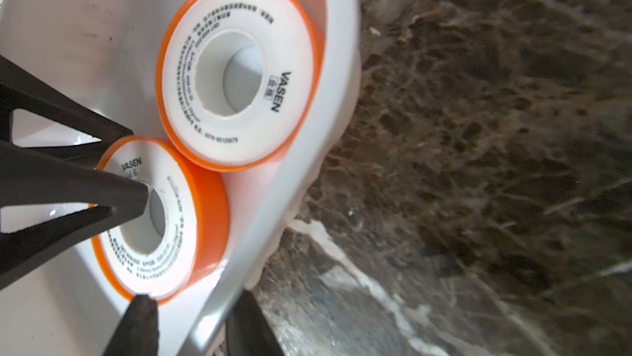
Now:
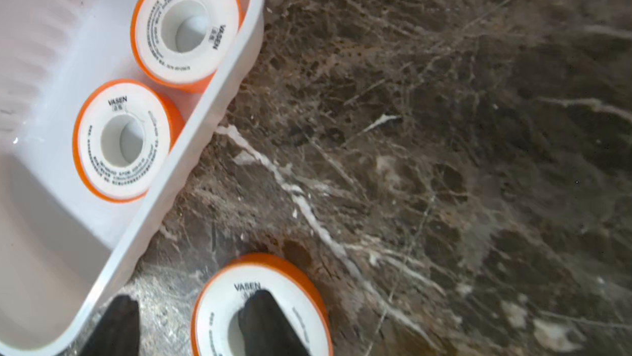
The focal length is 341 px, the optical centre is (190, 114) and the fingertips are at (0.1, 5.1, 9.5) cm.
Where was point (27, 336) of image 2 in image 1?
out of view
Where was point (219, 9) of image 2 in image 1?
[279, 44]
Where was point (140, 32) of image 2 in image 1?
[168, 83]
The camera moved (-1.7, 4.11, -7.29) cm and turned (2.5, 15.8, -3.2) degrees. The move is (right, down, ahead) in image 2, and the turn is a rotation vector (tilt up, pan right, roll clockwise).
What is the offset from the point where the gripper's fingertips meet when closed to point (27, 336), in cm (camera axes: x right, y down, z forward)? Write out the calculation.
Same point in image 1: out of view, so can't triangulate
Estimated depth ~ 18.6 cm
Right of the camera ~ -9.0 cm
Down from the camera ~ 11.3 cm
From the fingertips = (right, down, depth) - fingertips = (-9.0, 11.3, 18.6) - (0.1, 5.1, 9.5) = (-9.1, 6.2, 9.1) cm
Between the fingers? no
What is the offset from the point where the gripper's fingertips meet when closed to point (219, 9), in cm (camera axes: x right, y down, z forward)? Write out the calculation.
Same point in image 1: (279, 44)
Lens distortion: small
With the camera's turn undone = (279, 44) rotated by (-2.5, -15.8, 3.2) degrees = (186, 64)
Shift in y = 64 - 9 = 55 px
Pixels from centre = 64 - 114 = -50 px
Depth = (focal length * move down - pixels from centre * move ahead) / shift = (341 * 4.11 - (-50) * (-7.29)) / 55 = (1401.51 - 364.5) / 55 = 1037.01 / 55 = 18.9 cm
Right of the camera ~ 1.6 cm
Down from the camera ~ -5.4 cm
From the fingertips = (right, down, depth) - fingertips = (1.6, -5.4, 18.9) - (0.1, 5.1, 9.5) = (1.5, -10.5, 9.4) cm
Between the fingers? no
